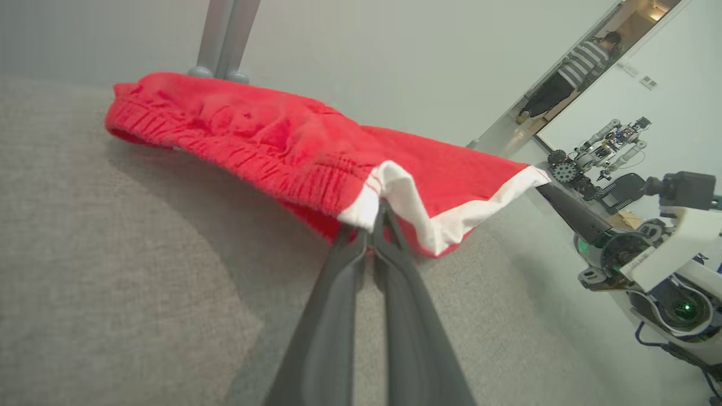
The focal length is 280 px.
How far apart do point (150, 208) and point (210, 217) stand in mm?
30

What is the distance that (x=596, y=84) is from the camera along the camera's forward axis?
3.22m

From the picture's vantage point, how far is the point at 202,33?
0.42m

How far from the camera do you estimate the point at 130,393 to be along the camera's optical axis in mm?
97

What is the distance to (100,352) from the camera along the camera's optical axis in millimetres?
99

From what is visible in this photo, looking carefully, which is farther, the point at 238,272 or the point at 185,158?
the point at 185,158

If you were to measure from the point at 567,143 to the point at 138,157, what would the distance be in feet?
13.68

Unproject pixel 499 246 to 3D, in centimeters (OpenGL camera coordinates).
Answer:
(16.9, -6.4, -33.6)

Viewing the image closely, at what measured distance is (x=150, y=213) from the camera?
0.15 m

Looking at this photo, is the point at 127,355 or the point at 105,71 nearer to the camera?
the point at 127,355

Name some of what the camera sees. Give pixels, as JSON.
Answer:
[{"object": "red garment", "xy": [254, 135]}, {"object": "distant person", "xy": [570, 68]}]

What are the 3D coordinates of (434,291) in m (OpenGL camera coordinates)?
(0.057, -0.077, -0.217)

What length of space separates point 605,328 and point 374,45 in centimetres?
63.4

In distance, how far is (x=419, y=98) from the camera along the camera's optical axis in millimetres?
793

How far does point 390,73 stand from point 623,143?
330.3 centimetres

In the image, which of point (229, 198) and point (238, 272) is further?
point (229, 198)

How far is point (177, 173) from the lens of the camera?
17.0 cm

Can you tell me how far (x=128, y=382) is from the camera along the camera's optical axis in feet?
0.32
